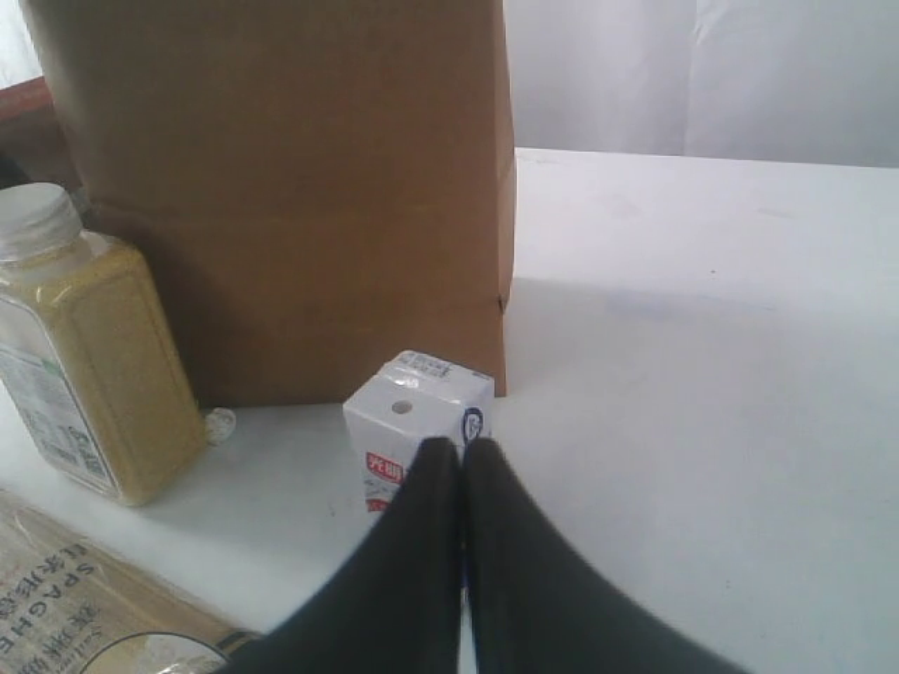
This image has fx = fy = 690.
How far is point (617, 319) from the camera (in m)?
0.470
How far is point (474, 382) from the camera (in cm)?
27.9
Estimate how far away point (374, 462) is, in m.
0.281
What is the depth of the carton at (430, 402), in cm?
28.1
